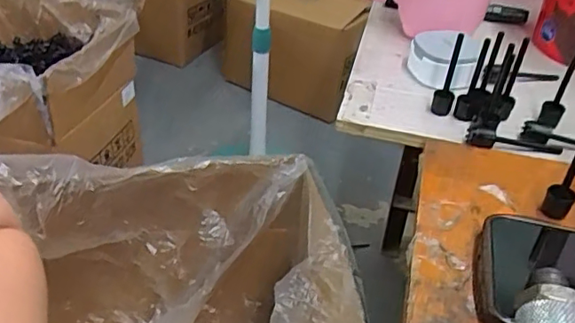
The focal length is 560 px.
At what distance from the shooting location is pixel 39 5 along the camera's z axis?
4.149 feet

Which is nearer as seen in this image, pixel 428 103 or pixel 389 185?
pixel 428 103

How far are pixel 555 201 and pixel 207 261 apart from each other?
0.606 m

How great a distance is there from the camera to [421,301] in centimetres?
28.9

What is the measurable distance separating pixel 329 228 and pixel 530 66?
1.022 ft

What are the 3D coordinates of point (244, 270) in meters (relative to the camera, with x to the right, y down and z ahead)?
(-0.073, 0.183, 0.939)

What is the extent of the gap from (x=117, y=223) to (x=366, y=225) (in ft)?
2.289

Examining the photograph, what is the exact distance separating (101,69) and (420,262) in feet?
3.061

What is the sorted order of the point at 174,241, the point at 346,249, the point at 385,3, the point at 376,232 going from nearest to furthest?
the point at 385,3 < the point at 346,249 < the point at 174,241 < the point at 376,232

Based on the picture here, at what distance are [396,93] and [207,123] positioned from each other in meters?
1.300

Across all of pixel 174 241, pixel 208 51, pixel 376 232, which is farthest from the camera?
pixel 208 51

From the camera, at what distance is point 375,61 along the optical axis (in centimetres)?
49.2

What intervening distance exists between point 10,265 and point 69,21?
3.687 feet

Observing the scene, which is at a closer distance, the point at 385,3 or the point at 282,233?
the point at 385,3

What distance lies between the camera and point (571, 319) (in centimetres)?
19.6

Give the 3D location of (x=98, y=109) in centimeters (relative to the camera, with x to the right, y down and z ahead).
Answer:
(-39.2, -10.7, 111.8)

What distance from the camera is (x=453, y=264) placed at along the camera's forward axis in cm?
31.1

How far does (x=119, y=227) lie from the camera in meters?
0.813

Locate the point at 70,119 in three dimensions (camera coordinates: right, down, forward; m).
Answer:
(-0.414, -0.080, 1.026)

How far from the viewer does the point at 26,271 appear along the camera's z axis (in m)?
0.262

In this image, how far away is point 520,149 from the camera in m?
0.394

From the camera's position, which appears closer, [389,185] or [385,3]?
[385,3]

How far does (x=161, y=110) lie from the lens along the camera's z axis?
1.723m
